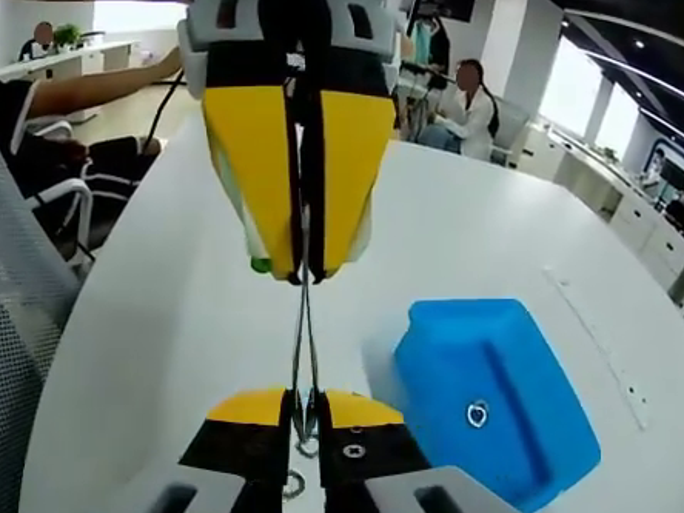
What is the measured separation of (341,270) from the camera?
32.0 centimetres

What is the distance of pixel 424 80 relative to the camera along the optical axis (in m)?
2.020

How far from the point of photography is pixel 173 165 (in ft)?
1.330

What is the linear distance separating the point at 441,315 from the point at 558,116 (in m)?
5.306

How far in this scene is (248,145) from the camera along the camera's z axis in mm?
70

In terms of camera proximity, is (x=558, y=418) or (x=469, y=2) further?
(x=469, y=2)

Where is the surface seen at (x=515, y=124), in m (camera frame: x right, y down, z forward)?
(1.289, -0.938, 1.998)

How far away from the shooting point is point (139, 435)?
0.148 m

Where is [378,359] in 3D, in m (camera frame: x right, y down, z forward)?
(0.029, 0.081, 0.246)

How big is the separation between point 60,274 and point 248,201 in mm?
246

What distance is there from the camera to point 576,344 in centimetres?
31.3

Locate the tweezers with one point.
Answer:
(307, 336)

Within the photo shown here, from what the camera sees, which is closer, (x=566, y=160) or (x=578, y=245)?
(x=578, y=245)

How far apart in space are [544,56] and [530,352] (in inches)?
176.54

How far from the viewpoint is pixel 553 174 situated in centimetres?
254.3

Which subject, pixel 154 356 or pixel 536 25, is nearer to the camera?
pixel 154 356

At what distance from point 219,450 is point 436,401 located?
158mm

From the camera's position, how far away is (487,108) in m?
1.835
